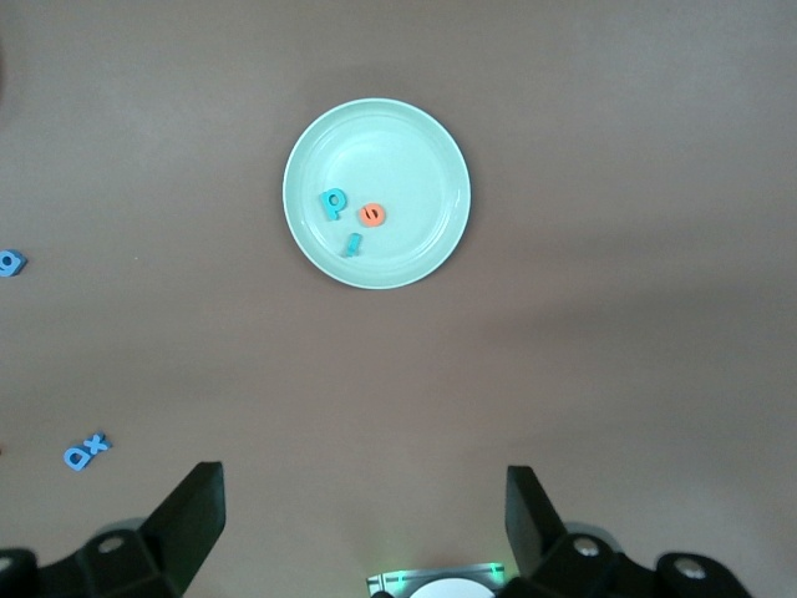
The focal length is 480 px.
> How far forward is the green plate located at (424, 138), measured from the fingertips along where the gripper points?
14.5 inches forward.
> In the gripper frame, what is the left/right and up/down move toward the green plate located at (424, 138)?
Jog 1.5 inches right and 7.5 inches up.
